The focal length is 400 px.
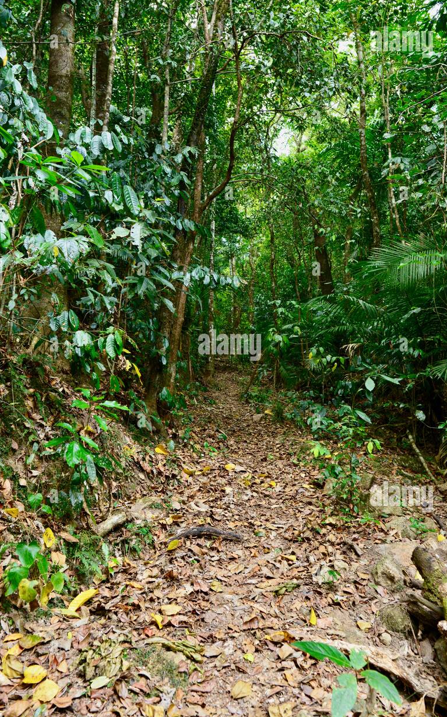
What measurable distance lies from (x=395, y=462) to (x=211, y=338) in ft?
17.0

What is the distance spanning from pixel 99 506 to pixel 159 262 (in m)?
2.78

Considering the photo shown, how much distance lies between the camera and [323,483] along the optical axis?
4.64m

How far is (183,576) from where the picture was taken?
9.58 ft

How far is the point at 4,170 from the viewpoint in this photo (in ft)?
8.65

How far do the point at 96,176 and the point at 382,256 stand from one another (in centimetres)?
369

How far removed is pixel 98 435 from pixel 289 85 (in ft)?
17.0

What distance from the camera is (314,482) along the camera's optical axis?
4.73 m

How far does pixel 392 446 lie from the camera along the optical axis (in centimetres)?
543

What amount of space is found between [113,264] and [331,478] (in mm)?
3475

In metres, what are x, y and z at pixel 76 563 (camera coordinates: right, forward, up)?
(-1.00, 2.70, -1.40)

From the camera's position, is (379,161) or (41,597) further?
(379,161)

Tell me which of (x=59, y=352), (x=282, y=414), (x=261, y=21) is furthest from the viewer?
(x=282, y=414)

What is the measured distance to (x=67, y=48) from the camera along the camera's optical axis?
381 cm

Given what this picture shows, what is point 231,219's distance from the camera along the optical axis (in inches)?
396

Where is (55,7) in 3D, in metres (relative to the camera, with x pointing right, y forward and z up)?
(-1.53, 3.80, 3.19)

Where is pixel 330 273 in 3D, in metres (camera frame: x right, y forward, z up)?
(2.49, 9.41, 1.98)

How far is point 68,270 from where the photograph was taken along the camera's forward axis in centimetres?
282

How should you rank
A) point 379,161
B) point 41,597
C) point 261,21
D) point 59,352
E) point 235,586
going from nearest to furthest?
point 41,597 < point 235,586 < point 59,352 < point 261,21 < point 379,161

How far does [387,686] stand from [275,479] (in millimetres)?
3466

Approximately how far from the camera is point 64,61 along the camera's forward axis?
3800mm

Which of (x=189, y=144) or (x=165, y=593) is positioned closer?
(x=165, y=593)

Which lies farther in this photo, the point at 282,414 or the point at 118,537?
the point at 282,414
